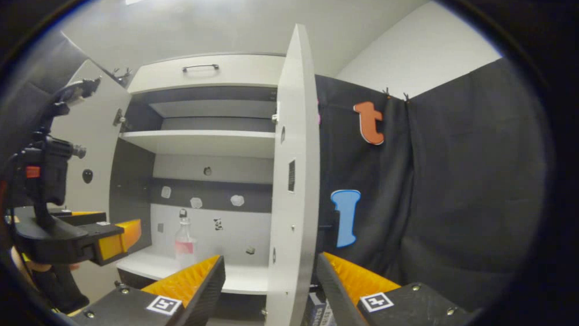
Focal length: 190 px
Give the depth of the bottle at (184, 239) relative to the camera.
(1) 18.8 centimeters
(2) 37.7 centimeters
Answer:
2
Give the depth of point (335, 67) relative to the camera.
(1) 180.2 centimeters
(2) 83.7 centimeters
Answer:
1
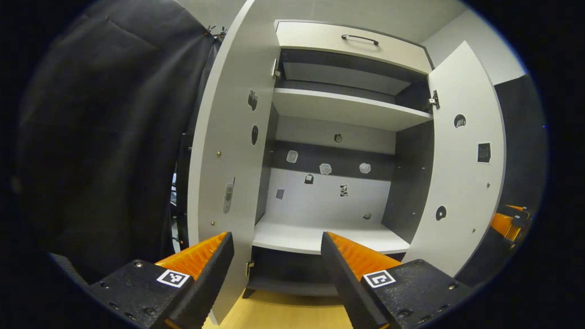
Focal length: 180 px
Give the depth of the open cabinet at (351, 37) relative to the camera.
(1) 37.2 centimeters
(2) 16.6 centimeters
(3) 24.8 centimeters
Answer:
1
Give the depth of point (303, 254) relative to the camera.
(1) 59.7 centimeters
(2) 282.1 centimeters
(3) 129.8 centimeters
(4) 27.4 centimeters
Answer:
1
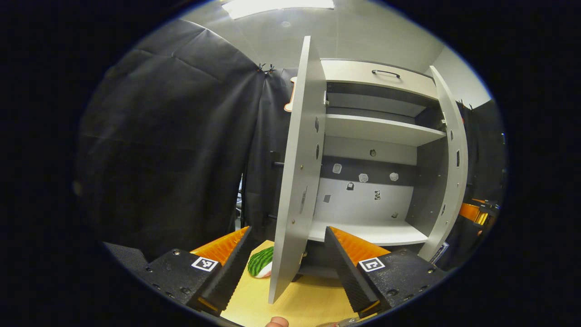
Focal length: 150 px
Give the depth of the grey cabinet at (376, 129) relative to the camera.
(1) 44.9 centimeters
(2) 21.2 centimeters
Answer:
1
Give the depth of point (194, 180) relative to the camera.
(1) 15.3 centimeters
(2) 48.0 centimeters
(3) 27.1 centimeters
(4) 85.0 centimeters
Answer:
2
